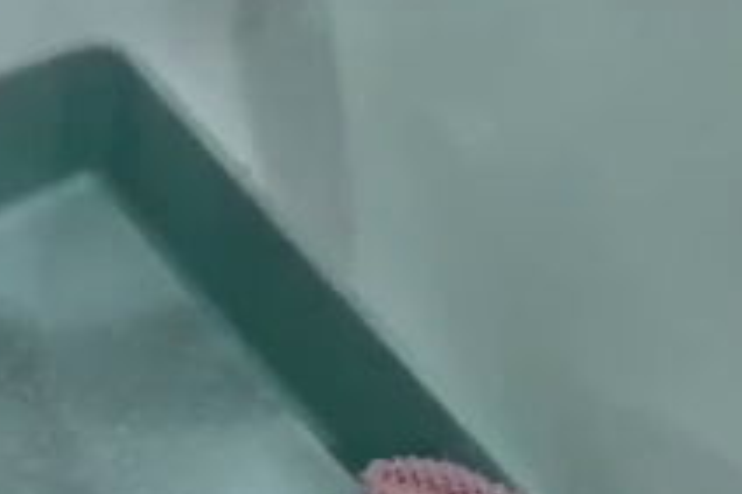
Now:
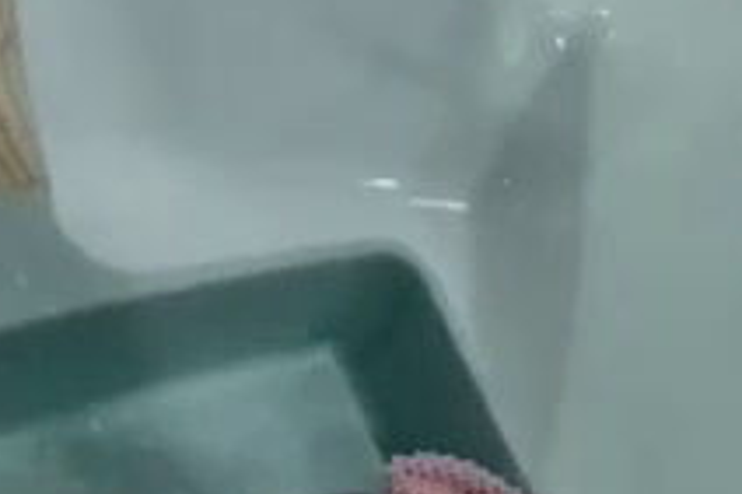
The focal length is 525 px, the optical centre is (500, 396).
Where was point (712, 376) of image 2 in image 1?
[443, 70]
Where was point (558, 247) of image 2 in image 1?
[308, 38]
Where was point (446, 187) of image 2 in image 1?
[205, 34]
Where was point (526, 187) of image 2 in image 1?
[274, 2]
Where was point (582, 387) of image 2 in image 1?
[355, 148]
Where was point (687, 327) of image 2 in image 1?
[415, 41]
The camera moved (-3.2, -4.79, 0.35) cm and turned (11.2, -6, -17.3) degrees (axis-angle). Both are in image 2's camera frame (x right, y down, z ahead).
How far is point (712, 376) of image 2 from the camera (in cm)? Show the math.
In image 1: (443, 70)
Lens distortion: too large to triangulate
Depth ~ 12.2 cm
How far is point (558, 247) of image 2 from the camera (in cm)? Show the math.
In image 1: (308, 38)
Lens distortion: too large to triangulate
Depth ~ 17.0 cm
